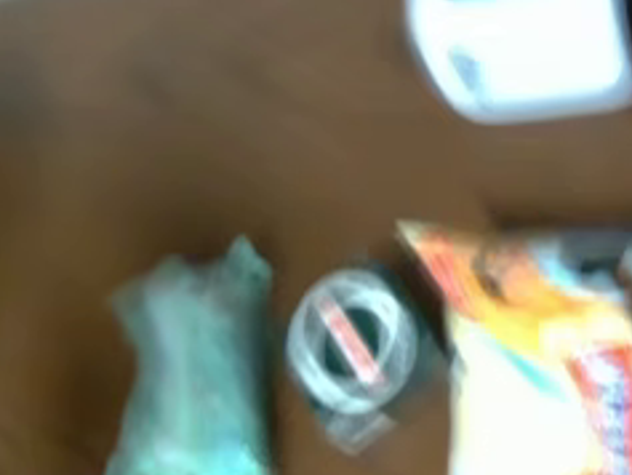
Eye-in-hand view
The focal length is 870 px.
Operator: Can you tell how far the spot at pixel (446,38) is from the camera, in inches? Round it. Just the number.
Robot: 15
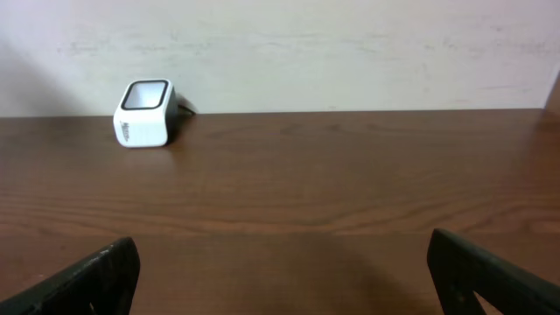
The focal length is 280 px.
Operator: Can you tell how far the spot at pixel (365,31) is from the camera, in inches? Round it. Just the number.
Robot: 21
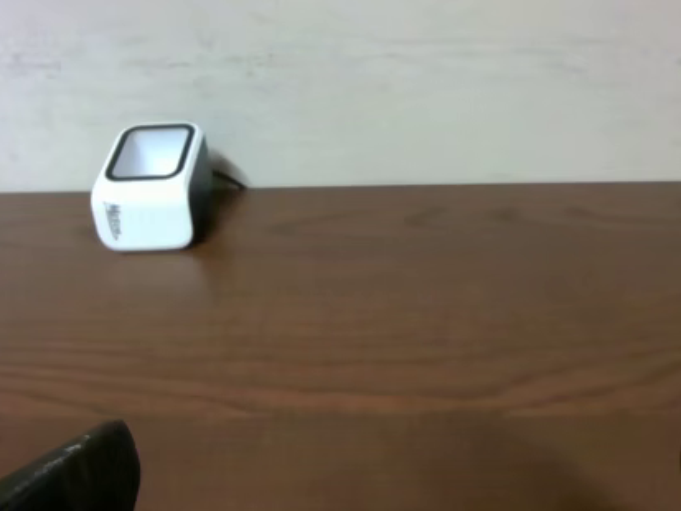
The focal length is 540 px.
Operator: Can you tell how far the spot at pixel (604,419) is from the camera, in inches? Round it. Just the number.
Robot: 12
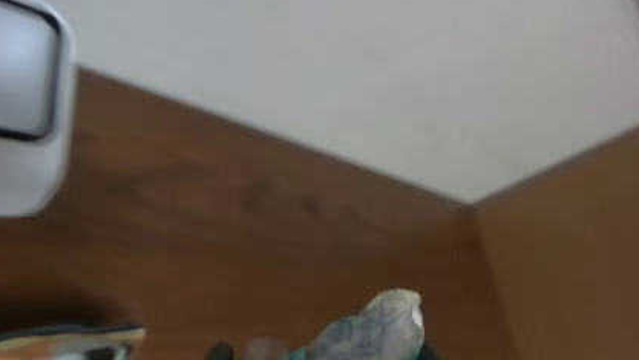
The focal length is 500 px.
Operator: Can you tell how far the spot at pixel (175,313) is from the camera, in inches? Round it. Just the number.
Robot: 15
